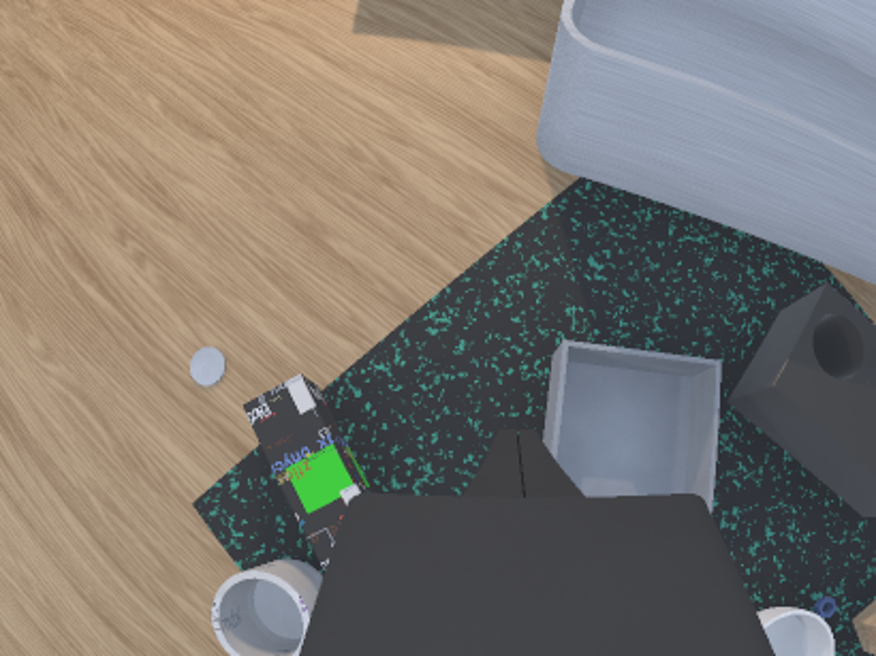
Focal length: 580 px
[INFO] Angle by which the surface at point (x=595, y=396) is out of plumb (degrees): 90
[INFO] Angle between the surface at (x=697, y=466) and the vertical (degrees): 1
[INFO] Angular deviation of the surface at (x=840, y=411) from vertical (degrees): 90
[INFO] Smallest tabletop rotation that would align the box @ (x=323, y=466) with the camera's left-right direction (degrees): 62
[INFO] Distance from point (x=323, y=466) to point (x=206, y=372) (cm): 10.8
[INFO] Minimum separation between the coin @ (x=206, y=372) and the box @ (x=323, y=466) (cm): 3.7
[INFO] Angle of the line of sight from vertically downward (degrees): 15
